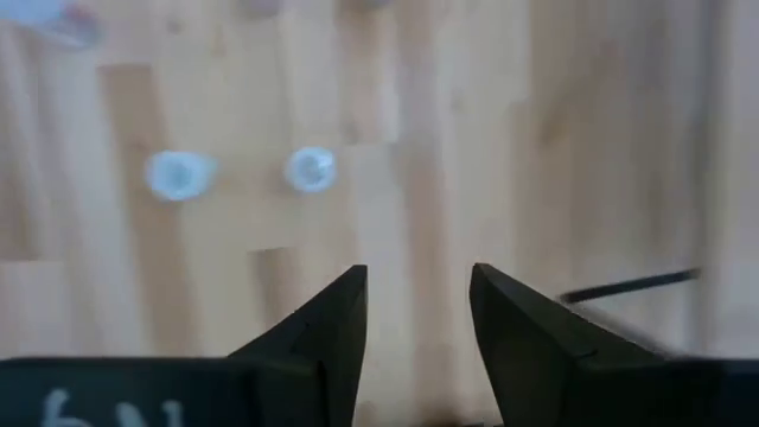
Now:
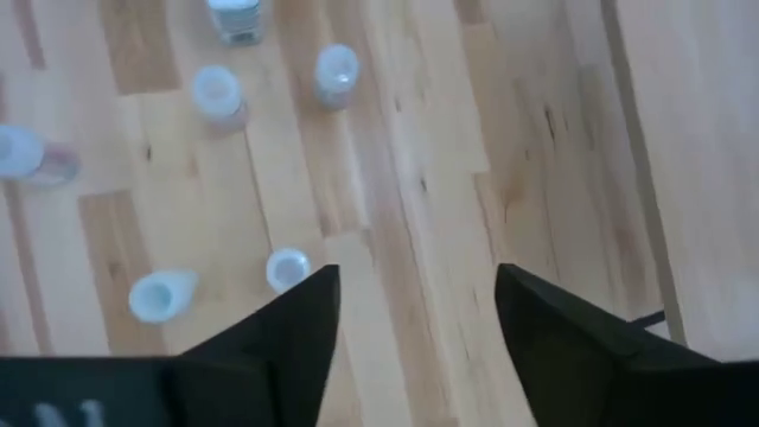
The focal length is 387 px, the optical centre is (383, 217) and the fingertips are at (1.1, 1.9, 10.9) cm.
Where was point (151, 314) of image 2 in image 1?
[169, 191]
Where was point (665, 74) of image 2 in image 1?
out of view
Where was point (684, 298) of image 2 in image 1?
[728, 261]
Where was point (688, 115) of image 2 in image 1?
out of view
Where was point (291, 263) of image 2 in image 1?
[312, 165]
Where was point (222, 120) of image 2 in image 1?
[255, 2]
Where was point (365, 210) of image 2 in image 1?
[395, 124]
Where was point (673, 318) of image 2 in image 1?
[708, 277]
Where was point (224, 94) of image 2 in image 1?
out of view
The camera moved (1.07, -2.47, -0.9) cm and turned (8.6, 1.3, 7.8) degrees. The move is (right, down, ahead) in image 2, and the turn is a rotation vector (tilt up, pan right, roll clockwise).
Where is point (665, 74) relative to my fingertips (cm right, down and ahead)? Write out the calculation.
Same point in image 1: out of view, so can't triangulate
Depth by eye ≈ 25.8 cm
Right of the camera ≈ 19.1 cm
Down from the camera ≈ -9.7 cm
From the fingertips = (right, down, depth) - fingertips = (19.1, -9.7, 25.8) - (1.1, 1.9, 10.9) = (18.0, -11.6, 14.9) cm
If I closed now, would that point be between the fingertips? no
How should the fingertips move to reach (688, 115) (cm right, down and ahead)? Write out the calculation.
Same point in image 1: out of view, so can't triangulate
Depth by eye ≈ 26.1 cm
Right of the camera ≈ 20.9 cm
Down from the camera ≈ -7.0 cm
From the fingertips = (right, down, depth) - fingertips = (20.9, -7.0, 26.1) - (1.1, 1.9, 10.9) = (19.8, -8.9, 15.2) cm
If I closed now, would that point be between the fingertips? no
